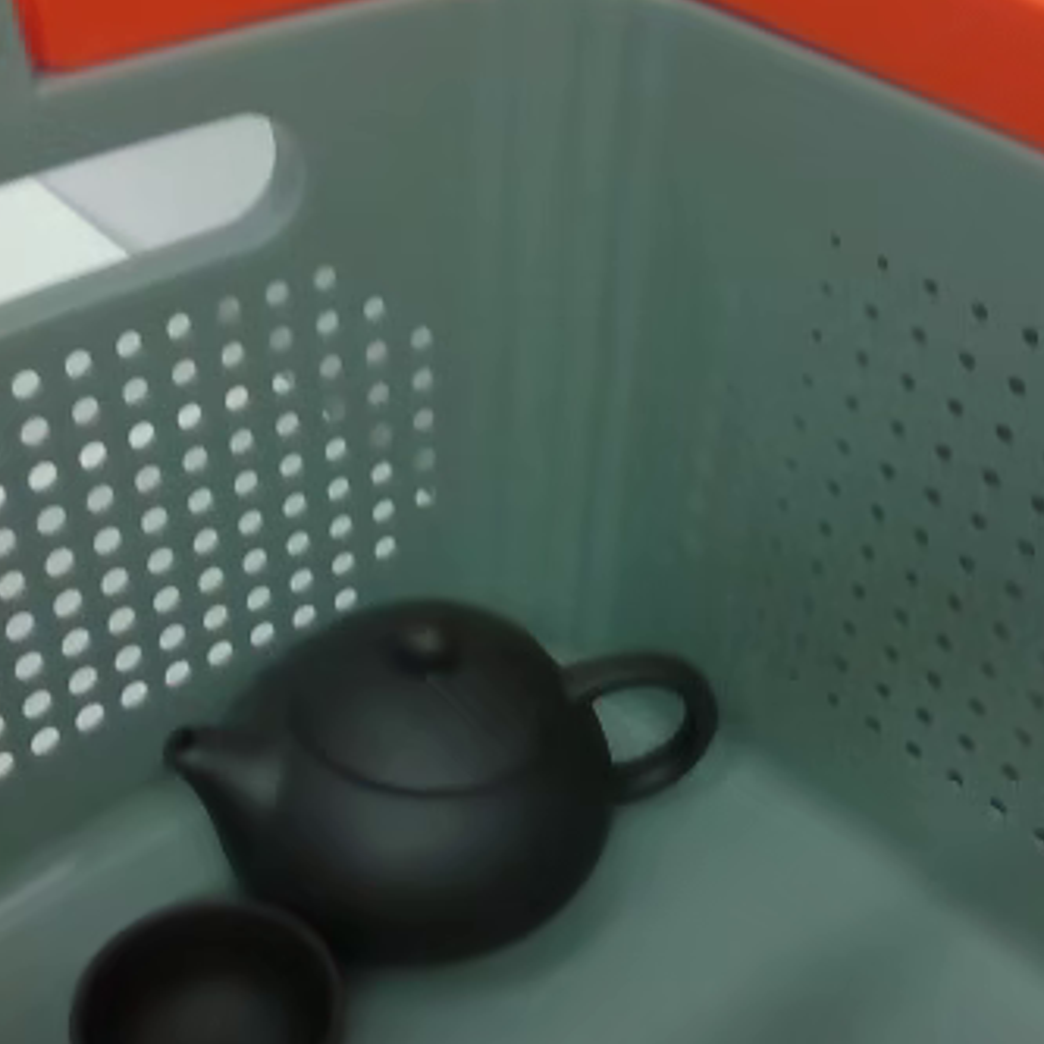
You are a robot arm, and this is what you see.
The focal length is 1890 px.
(1) If the storage bin seen at x=754, y=280 stays put, which way does the dark teapot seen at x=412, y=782 go to reach it, right or left?
Solution: right
(2) Does the dark teapot have a width smaller than 0.2 m?
Solution: yes
(3) To place the storage bin seen at x=754, y=280 at the dark teapot, would a person move it down or up in the picture?
Solution: down
